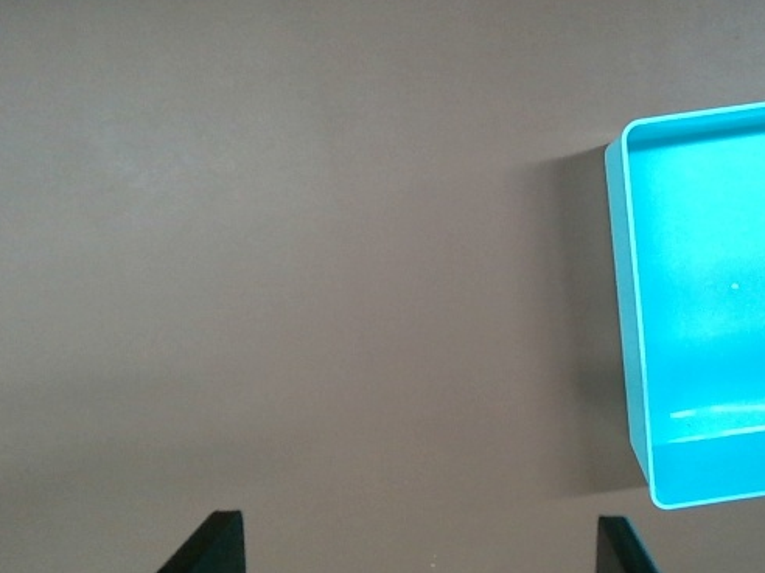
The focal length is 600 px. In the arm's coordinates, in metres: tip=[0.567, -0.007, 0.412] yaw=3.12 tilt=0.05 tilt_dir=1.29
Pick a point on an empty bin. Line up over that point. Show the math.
Empty bin: pixel (628, 323)
Going straight down, the gripper lands at: (456, 298)
Error right in the picture ≈ 0.154 m
Error up in the picture ≈ -0.019 m
Picture right, in the arm's axes = (cos(yaw), sin(yaw)) = (cos(3.12), sin(3.12)) = (-1.000, 0.022)
Picture up, in the arm's axes = (-sin(yaw), cos(yaw)) = (-0.022, -1.000)
Move = error right × picture right + error up × picture up = 0.154 × (-1.000, 0.022) + (-0.019) × (-0.022, -1.000) = (-0.154, 0.022) m
New position = tip + move = (0.567, -0.007) + (-0.154, 0.022) = (0.413, 0.015) m
Length of the move = √((-0.154)² + 0.022²) = 0.156 m
Already lined up (within 0.02 m)? 0.156 ≥ 0.02, so no
